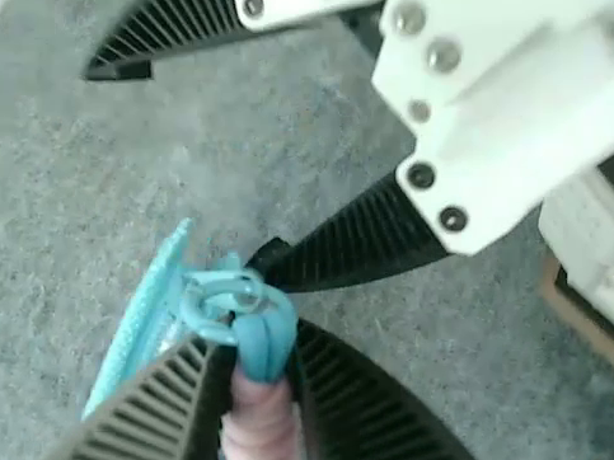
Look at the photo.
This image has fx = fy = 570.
1. Estimate how far from the lens point (268, 370) is. A rough figure will do. Don't use digits.
twelve centimetres
2. In three-dimensional space, how far apart are point (268, 370) and point (404, 145)? A rough figure will do. Don't use digits.
twenty-three centimetres
3. Given point (463, 183) and point (9, 263), return the one farther from the camera.
point (9, 263)
4. What depth would a depth sensor at the camera report for point (404, 145)? A rough figure will do. Don't use digits.
thirty-two centimetres
